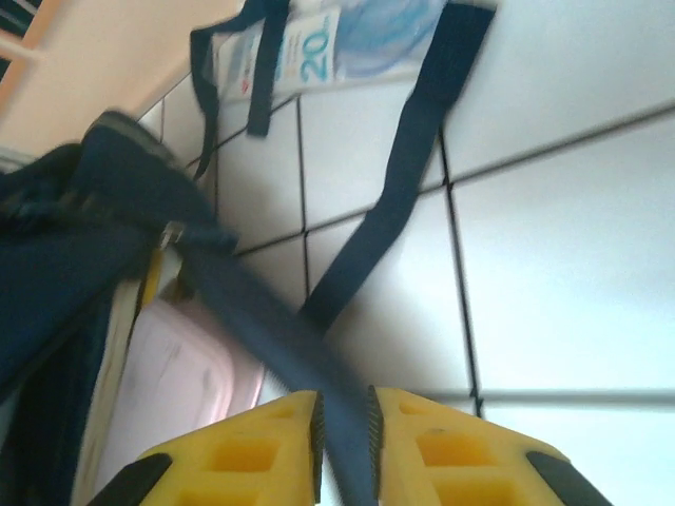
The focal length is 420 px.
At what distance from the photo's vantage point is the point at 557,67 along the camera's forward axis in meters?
0.18

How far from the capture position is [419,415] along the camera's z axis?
0.245ft

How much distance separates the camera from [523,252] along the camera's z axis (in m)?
0.18

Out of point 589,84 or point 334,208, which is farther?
point 334,208

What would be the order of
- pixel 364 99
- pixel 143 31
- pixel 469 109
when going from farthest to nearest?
pixel 143 31 > pixel 364 99 > pixel 469 109

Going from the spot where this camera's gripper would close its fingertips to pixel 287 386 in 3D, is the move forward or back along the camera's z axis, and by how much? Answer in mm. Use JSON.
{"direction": "forward", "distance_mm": 91}

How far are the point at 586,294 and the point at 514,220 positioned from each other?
0.137ft

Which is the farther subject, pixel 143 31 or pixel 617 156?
pixel 143 31

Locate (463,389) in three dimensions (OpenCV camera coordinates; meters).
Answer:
(0.056, 0.059, 0.185)

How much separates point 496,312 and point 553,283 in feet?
0.09

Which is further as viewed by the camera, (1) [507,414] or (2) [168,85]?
(2) [168,85]

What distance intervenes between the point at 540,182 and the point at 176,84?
381 mm

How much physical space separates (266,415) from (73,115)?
0.56 m

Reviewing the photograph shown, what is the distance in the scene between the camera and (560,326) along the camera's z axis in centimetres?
16.3

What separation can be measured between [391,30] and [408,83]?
0.04m

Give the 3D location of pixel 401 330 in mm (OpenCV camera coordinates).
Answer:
(32, 37, 210)

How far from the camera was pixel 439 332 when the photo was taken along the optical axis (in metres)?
0.20

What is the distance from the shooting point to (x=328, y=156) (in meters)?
0.26

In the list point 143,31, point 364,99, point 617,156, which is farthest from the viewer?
point 143,31

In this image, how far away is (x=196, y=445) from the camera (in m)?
0.07

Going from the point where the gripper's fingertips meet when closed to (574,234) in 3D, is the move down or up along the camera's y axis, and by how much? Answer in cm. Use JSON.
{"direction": "up", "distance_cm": 4.3}

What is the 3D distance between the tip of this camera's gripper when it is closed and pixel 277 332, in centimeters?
10.4

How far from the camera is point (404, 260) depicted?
21.4cm

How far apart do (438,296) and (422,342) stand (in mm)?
23

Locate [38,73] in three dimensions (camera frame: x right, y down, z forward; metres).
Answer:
(-0.319, -0.197, 0.440)

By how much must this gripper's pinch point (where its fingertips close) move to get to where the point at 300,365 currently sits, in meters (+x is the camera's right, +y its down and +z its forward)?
(-0.018, 0.013, 0.091)

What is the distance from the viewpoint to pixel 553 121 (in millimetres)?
175
